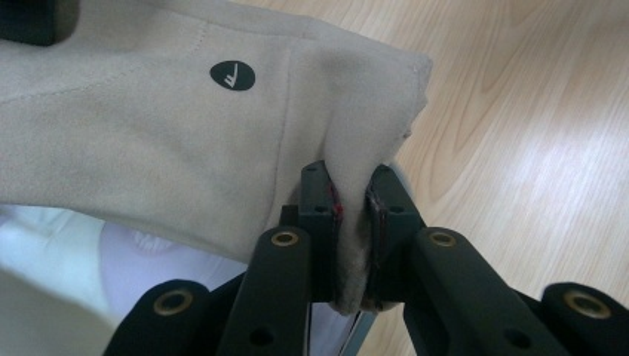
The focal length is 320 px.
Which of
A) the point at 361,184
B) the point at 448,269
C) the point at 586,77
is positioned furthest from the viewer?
the point at 586,77

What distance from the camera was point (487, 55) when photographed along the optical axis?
23.7 centimetres

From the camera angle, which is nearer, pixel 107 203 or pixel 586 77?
pixel 107 203

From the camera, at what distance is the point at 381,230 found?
0.249 ft

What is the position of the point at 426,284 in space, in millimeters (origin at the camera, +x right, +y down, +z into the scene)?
(22, 21, 64)

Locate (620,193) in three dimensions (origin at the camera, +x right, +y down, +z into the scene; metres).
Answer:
(0.187, 0.009, 0.195)

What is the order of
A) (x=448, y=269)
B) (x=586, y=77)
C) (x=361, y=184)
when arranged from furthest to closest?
(x=586, y=77) → (x=361, y=184) → (x=448, y=269)

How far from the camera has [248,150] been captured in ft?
0.387

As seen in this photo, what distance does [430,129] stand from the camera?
0.761 feet

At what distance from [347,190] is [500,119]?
7.15 inches

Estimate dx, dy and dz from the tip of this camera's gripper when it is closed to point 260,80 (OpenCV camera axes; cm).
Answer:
(-3.3, -4.9, 2.2)

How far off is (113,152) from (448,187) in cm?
19.5

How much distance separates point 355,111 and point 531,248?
0.165m

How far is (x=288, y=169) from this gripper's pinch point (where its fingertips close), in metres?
0.022

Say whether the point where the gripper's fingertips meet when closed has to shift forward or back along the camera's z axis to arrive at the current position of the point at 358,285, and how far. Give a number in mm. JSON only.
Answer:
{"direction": "back", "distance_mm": 29}

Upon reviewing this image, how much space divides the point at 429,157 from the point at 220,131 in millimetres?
158

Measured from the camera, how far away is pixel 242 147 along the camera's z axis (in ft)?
0.388

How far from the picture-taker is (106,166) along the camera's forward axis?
0.326ft

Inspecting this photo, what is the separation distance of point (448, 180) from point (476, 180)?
1.8cm

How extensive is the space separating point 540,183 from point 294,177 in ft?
0.589

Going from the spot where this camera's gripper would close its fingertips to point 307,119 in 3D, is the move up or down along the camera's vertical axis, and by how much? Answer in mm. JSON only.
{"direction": "up", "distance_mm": 30}

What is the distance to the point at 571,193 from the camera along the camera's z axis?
0.201 meters

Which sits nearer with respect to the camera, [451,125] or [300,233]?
[300,233]

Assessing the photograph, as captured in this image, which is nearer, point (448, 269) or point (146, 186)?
point (448, 269)

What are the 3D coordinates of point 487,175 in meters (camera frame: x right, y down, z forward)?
(0.116, -0.002, 0.215)

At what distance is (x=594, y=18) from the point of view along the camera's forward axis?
22.7 centimetres

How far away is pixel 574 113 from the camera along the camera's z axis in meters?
0.213
